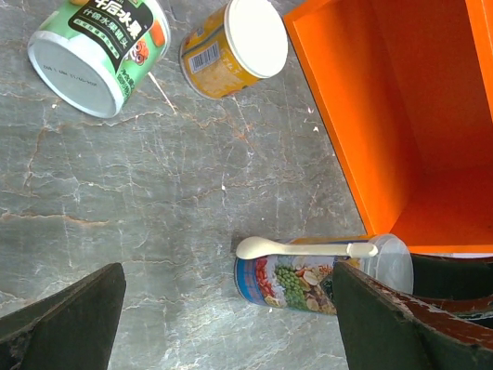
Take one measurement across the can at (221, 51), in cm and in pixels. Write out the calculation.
Real span ≈ 9.6 cm
Edge pixels: (181, 69), (283, 24)
Span in pixels = √((283 - 181)² + (69 - 24)²) = 111 px
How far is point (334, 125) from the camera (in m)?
0.466
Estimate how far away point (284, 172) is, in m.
0.411
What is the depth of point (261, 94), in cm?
39.4
